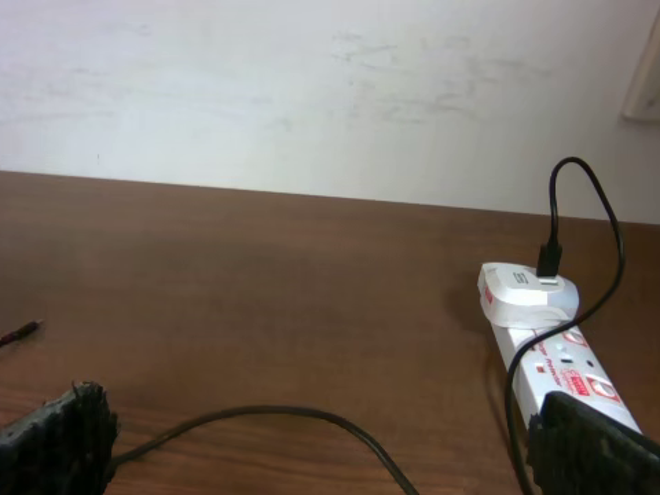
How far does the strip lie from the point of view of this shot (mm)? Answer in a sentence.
In this image, the depth of the strip is roughly 320mm.

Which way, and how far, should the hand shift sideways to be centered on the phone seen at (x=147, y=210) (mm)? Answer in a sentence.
I can't spot any phone.

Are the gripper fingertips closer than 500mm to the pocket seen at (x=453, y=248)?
This image doesn't seem to have a pocket in it.

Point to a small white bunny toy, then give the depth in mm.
I can't see the small white bunny toy here.

